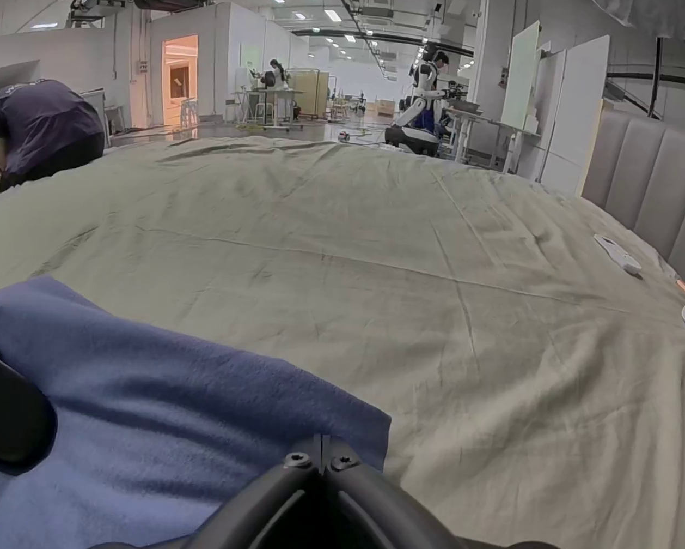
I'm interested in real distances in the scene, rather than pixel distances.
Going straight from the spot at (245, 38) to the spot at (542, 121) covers 20.5 feet.
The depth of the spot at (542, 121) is 9.5 feet.
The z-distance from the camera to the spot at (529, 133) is 9.5 feet.
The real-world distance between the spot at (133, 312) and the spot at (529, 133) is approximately 12.8 feet.
